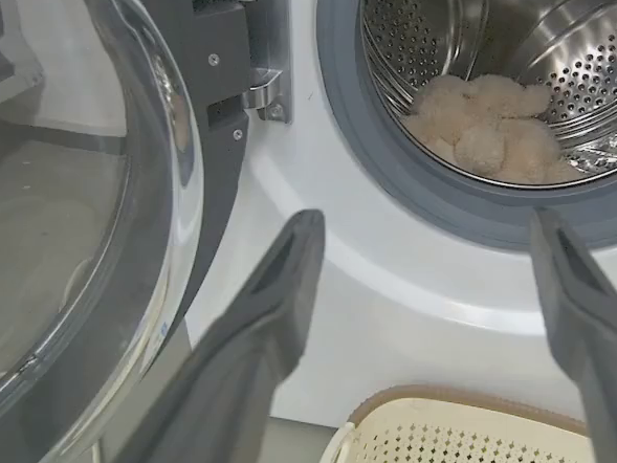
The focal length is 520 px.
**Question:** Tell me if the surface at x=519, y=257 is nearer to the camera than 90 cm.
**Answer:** yes

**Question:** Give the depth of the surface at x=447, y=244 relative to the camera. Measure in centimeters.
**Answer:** ~44.0 cm

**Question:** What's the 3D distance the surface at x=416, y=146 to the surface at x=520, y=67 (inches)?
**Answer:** ~11.1 in

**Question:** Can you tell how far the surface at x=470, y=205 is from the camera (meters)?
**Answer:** ~0.431 m

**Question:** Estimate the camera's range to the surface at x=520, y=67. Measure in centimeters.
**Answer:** ~64.8 cm

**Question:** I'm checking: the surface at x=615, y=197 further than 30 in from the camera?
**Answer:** no

